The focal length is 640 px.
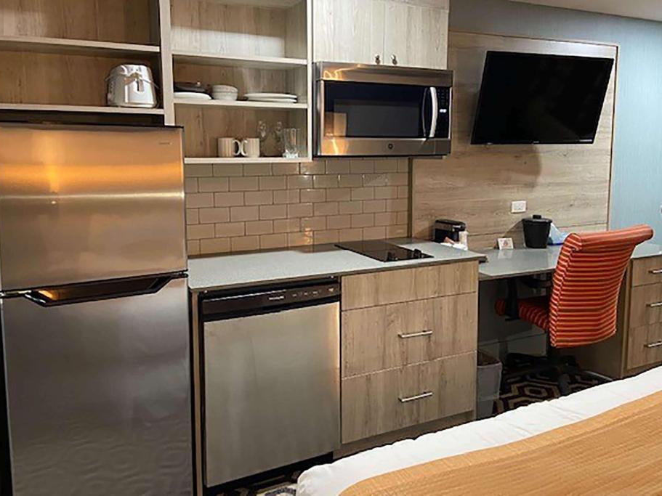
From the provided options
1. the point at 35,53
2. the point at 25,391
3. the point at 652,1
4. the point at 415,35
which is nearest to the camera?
the point at 25,391

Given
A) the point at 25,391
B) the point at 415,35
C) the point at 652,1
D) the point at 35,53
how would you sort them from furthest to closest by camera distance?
the point at 652,1 > the point at 415,35 > the point at 35,53 > the point at 25,391

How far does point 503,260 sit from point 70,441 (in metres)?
2.54

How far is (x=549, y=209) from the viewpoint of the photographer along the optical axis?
444cm

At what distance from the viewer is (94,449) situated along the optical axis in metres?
2.46

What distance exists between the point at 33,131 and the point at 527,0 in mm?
3142

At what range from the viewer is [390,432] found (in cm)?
323

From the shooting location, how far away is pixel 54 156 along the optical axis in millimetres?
2256

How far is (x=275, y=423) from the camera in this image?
9.37 ft

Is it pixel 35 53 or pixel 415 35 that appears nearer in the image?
pixel 35 53

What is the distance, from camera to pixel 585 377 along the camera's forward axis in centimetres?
419

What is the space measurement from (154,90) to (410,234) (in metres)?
1.79

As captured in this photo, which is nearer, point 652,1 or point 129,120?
point 129,120

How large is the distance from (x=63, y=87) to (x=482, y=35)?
97.4 inches

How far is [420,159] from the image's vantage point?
12.7 ft

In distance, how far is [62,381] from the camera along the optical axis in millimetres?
2367

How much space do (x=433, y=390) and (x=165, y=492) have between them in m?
1.38

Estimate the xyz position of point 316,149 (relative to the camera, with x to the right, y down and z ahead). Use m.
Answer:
(-0.07, -0.49, 3.18)

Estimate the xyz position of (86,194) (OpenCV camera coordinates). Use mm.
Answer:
(-882, -191, 2323)

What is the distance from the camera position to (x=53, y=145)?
88.7 inches

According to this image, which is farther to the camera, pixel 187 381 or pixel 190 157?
pixel 190 157

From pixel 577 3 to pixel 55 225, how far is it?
3.52m

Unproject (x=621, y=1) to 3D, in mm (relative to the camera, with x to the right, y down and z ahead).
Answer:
(1858, -1579, 4062)
